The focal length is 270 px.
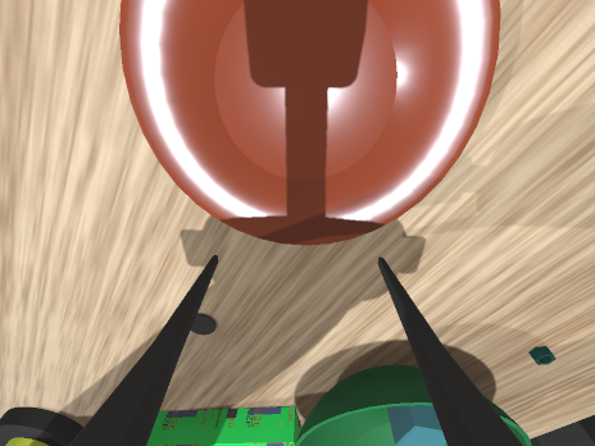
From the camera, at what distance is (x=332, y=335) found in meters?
0.206

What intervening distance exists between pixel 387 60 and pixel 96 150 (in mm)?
148

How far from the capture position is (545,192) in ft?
0.466

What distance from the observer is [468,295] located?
180 mm

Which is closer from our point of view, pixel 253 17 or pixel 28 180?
pixel 253 17

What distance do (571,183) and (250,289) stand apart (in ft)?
0.629

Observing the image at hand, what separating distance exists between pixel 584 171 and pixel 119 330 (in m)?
0.319

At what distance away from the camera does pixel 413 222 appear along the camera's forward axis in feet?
0.505

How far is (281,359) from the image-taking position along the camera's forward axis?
0.737 feet

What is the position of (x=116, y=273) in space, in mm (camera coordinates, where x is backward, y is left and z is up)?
(-183, 125, -36)

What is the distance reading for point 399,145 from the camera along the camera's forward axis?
0.407ft

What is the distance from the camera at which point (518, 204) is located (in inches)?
5.74

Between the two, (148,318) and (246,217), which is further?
(148,318)

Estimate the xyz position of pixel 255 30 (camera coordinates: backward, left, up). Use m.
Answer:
(-0.108, 0.017, 0.077)

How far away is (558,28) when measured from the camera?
108mm

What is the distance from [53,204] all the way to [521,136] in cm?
25.5

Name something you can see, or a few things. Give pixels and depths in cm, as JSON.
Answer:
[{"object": "plate", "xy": [308, 94], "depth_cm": 11.9}, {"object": "nut", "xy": [541, 355], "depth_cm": 19.8}, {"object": "coin", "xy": [203, 324], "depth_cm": 20.3}, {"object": "bowl", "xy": [372, 428], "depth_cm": 25.9}, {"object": "box", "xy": [223, 440], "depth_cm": 24.5}, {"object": "block", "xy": [416, 427], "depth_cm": 19.6}]
